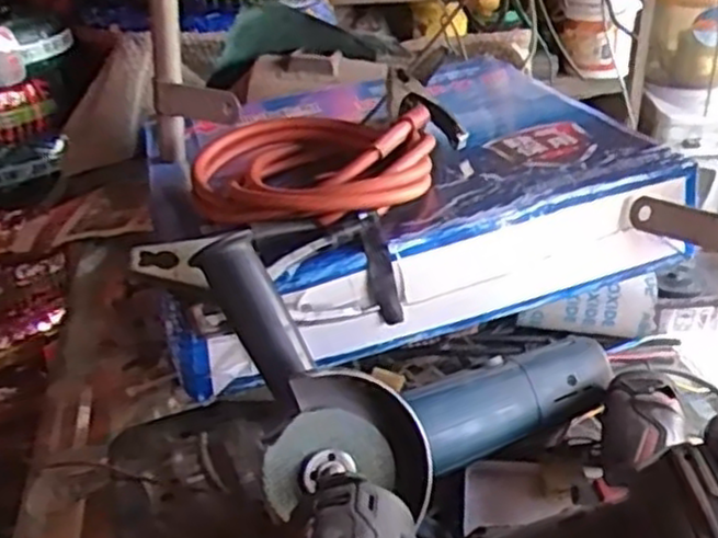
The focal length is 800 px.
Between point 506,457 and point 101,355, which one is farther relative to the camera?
point 101,355

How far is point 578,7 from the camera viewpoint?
5.228 feet

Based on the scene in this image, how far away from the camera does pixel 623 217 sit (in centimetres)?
60.4

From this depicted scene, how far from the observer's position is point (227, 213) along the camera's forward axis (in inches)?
24.94

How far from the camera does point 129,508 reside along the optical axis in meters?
0.541

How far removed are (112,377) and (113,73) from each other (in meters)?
0.504

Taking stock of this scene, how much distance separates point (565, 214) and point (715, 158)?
138.3cm

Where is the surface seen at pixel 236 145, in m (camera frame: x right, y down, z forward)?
(-0.104, -0.107, 0.721)

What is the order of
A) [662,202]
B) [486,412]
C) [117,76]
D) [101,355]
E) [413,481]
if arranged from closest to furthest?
1. [413,481]
2. [486,412]
3. [662,202]
4. [101,355]
5. [117,76]

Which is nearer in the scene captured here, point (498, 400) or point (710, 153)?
point (498, 400)

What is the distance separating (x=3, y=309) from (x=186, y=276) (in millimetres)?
784

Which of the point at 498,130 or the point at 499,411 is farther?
the point at 498,130

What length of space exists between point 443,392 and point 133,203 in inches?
23.68

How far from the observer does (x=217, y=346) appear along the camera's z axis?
576 mm

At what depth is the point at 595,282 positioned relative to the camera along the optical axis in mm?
619

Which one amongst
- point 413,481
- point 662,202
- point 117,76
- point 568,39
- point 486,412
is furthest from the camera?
point 568,39

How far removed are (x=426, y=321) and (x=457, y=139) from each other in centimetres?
18.6

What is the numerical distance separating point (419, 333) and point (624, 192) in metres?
0.190

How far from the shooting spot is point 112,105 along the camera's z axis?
1086mm

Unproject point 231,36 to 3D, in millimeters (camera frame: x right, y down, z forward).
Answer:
(-156, -291, 1049)

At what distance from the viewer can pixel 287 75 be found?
0.979 meters

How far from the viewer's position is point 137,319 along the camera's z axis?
76.9cm

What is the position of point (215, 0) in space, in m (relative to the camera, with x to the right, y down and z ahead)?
(-0.190, -0.363, 1.138)
